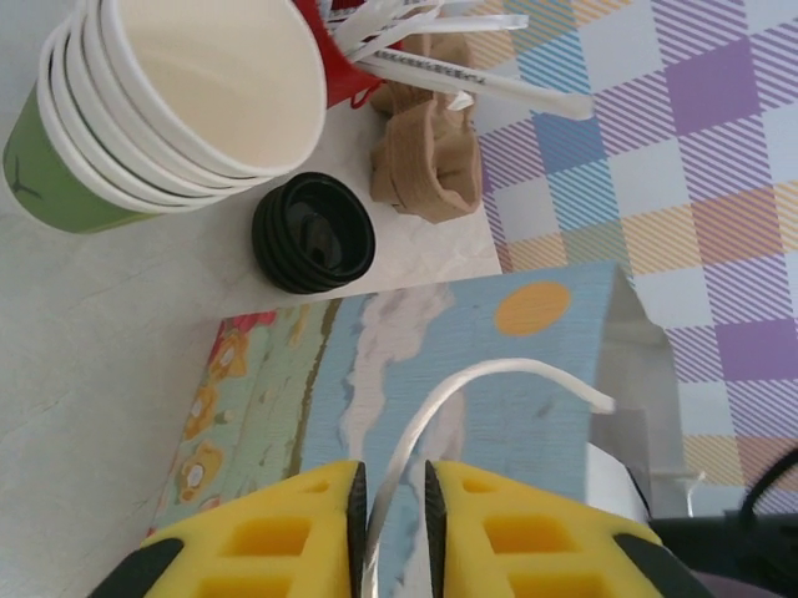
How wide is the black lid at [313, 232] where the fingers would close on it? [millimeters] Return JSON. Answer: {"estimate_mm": 97}
